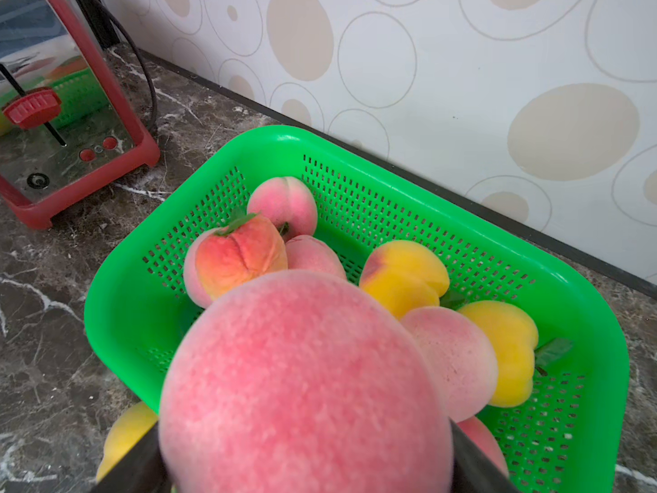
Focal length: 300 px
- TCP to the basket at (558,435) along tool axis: 3 inches
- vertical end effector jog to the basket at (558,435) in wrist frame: down 4 inches
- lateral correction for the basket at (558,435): right
